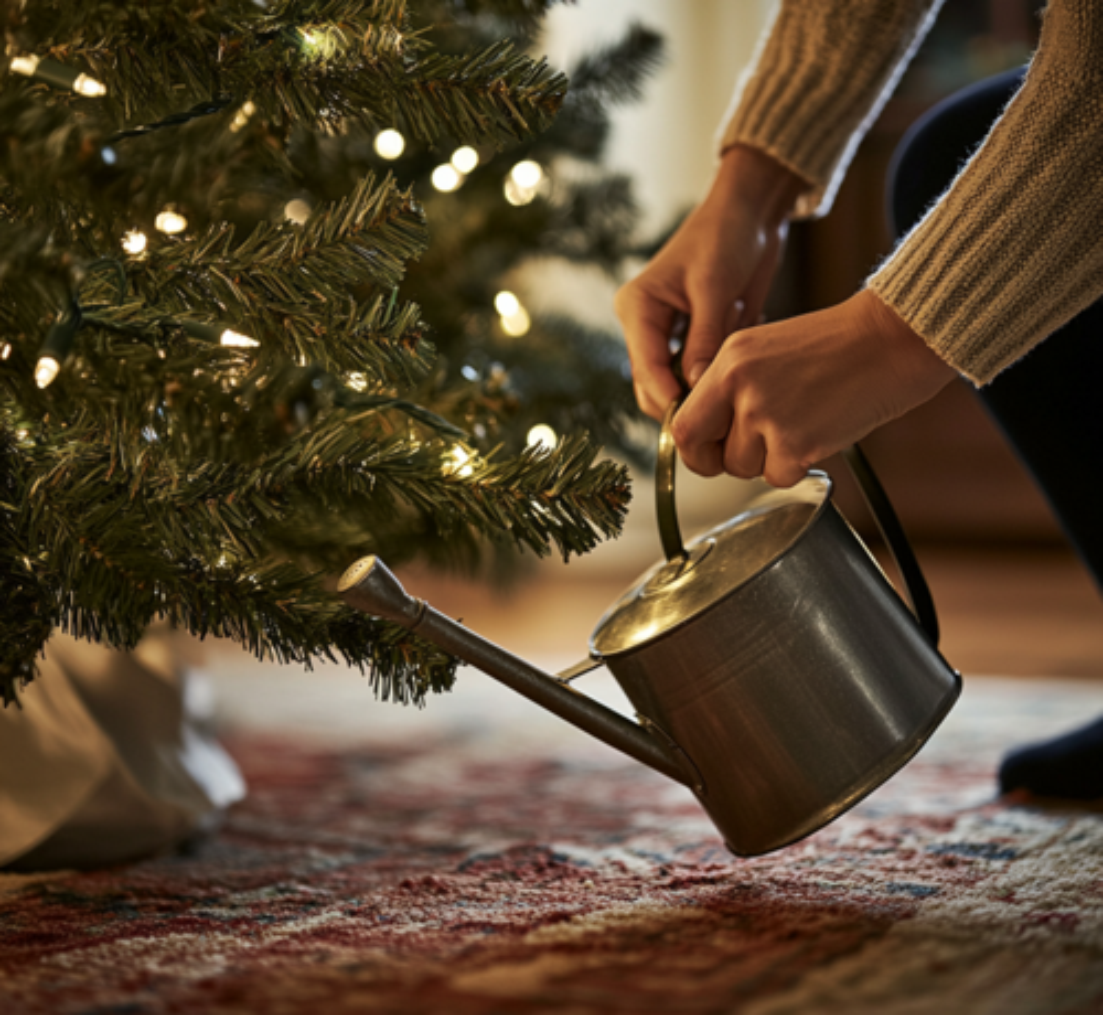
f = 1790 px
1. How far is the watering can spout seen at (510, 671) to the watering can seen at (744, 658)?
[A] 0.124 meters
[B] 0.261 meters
[A]
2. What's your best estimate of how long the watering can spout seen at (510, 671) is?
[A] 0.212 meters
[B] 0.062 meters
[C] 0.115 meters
[A]
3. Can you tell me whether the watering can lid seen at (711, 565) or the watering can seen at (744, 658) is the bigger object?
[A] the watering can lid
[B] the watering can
[B]
